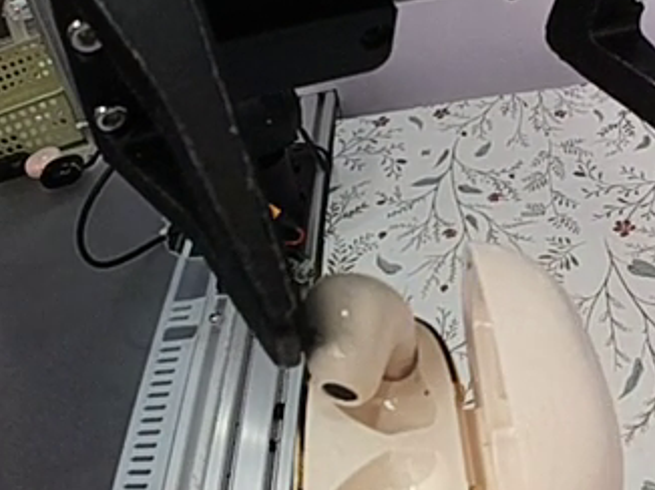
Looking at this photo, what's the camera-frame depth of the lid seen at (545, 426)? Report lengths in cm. The depth is 7.0cm.
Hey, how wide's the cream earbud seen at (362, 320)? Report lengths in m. Best guess: 0.014m.
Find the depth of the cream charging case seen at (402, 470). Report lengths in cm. The camera is 8.4cm from the cream charging case seen at (402, 470).
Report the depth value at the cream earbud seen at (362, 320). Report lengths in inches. Estimated at 3.6in.
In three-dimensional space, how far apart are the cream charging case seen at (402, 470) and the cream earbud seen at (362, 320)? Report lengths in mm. Around 21mm, point to point.
